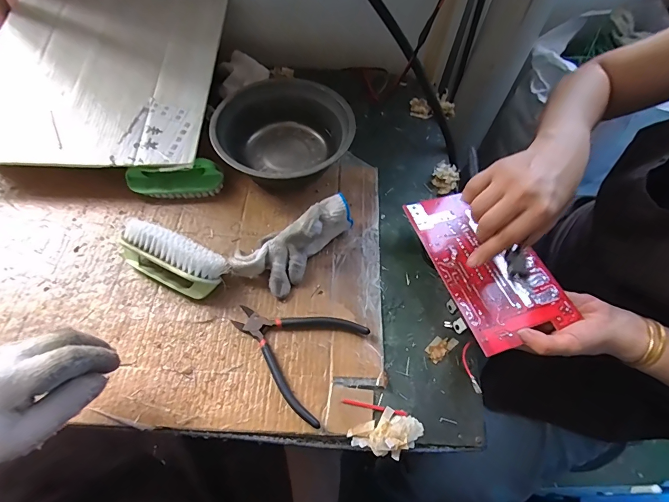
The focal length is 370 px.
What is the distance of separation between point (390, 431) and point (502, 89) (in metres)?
0.725

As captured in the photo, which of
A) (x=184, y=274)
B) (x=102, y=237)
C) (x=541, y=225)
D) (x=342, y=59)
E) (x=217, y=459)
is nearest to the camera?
(x=541, y=225)

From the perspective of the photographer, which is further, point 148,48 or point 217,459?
point 217,459

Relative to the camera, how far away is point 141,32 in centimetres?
53.2

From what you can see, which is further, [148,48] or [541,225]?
[148,48]

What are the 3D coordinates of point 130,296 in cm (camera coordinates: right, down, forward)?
(-23.8, 5.3, 42.6)

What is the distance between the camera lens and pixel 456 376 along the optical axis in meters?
0.401

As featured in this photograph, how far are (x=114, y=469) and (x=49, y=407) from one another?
0.292 metres

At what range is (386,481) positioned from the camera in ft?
2.935

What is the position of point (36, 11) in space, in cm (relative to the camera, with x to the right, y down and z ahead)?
(-42.1, -33.8, 51.7)

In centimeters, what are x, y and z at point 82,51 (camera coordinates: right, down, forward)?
(-35.9, -28.3, 52.0)

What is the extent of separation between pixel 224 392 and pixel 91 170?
12.83 inches

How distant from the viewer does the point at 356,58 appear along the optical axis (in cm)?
78.2

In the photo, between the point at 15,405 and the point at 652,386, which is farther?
the point at 652,386

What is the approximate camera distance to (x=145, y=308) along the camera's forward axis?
0.421m

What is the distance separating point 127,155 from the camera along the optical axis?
465 millimetres

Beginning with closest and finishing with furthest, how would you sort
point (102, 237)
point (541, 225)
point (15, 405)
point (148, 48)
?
point (15, 405) → point (541, 225) → point (102, 237) → point (148, 48)

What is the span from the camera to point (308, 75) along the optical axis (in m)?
0.662

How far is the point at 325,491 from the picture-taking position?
52.2cm

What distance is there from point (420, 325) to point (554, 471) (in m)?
0.381

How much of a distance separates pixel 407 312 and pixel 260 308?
17.2 centimetres

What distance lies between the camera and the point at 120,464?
0.508m

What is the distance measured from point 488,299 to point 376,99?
1.223 feet
